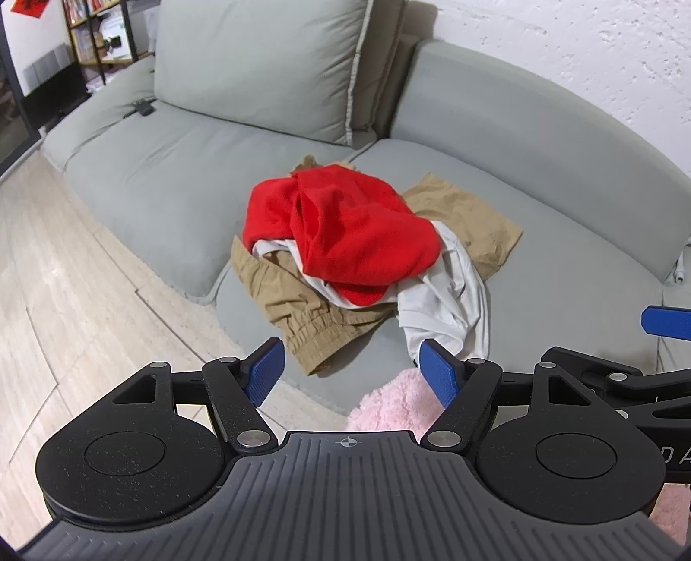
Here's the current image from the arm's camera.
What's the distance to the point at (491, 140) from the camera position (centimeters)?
Approx. 69.5 centimeters
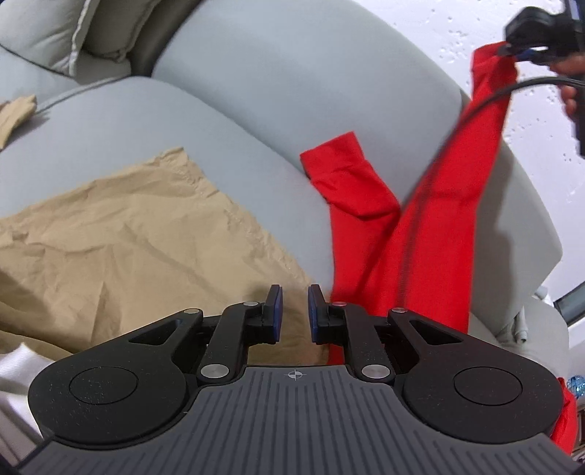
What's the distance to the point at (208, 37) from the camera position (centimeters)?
Approx. 30.8 centimeters
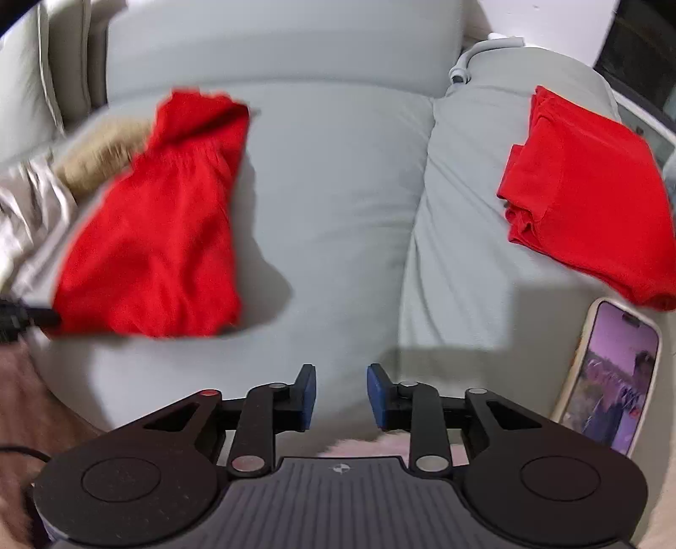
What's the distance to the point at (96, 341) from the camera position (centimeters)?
Approx. 21.7 centimeters
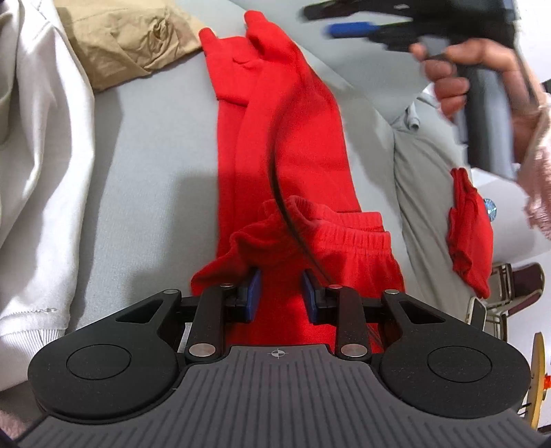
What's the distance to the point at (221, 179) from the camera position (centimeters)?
Approx. 17.7 centimeters
